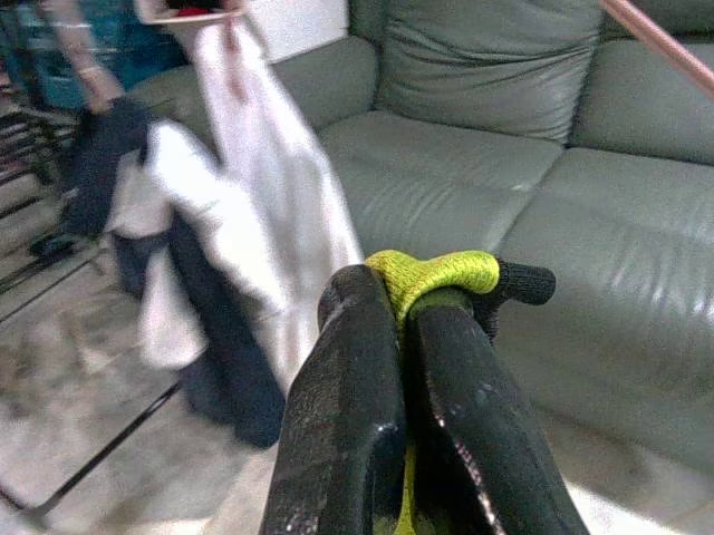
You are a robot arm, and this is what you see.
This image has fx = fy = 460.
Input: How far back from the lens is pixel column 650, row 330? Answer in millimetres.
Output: around 585 millimetres
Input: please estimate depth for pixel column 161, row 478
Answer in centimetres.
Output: around 85 centimetres
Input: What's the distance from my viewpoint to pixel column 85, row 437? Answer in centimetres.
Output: around 92 centimetres
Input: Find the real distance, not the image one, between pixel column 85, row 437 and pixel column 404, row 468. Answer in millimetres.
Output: around 1082 millimetres
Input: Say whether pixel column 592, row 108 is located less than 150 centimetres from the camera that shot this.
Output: yes
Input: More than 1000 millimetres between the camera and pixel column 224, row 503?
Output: no
